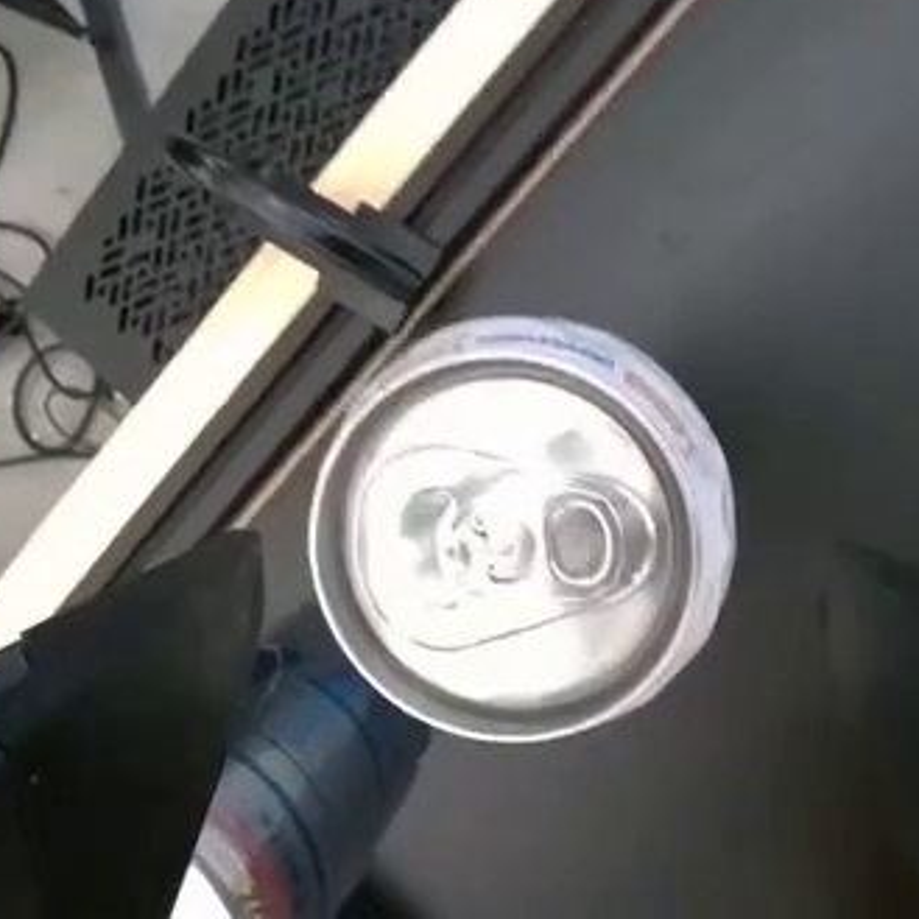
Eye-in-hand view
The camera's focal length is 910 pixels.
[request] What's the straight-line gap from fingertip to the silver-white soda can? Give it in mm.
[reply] 15 mm
